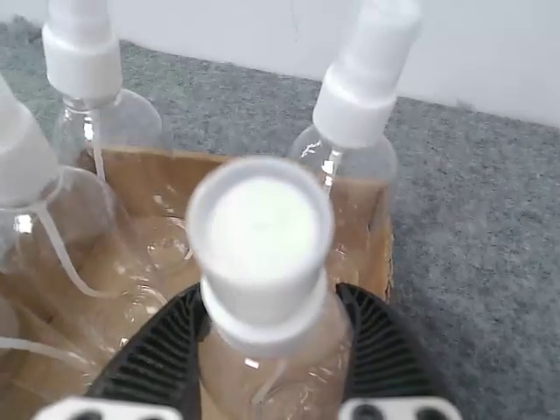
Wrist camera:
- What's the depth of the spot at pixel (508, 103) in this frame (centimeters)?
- 33.3 centimeters, roughly.
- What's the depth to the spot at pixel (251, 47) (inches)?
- It's 14.9 inches away.
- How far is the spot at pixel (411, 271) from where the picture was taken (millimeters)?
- Approximately 260 millimeters.
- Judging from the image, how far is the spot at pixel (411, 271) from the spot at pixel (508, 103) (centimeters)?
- That's roughly 18.2 centimeters.
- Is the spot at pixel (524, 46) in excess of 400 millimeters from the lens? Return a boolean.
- false
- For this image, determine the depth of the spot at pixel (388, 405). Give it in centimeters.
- Approximately 7.6 centimeters.
